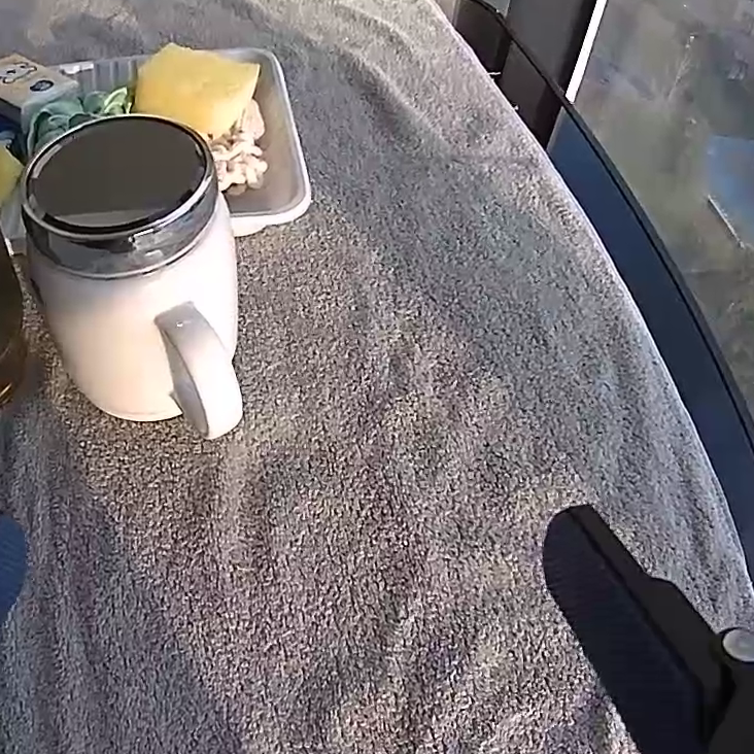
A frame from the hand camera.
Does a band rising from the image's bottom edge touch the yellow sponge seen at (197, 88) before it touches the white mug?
no

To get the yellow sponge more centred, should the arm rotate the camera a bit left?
yes

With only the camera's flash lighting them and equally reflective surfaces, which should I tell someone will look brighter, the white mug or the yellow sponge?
the white mug

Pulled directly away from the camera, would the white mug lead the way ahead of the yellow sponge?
no

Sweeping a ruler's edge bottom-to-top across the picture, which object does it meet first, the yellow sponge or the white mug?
the white mug

